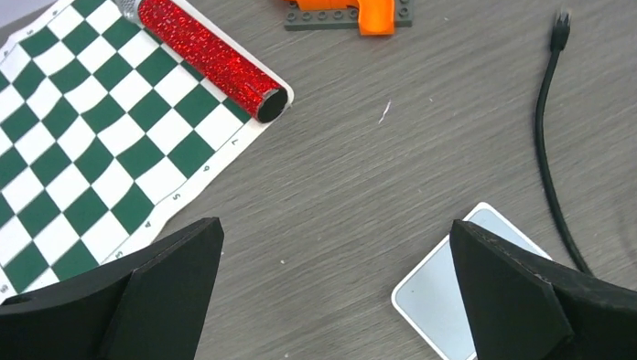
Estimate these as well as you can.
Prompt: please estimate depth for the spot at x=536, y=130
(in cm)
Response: roughly 31.5 cm

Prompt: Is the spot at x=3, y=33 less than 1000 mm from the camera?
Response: yes

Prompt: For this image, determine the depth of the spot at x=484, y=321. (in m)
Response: roughly 0.114 m

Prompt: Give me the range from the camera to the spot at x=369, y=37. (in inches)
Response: roughly 15.1 in

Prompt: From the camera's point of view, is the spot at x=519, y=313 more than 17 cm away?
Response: no

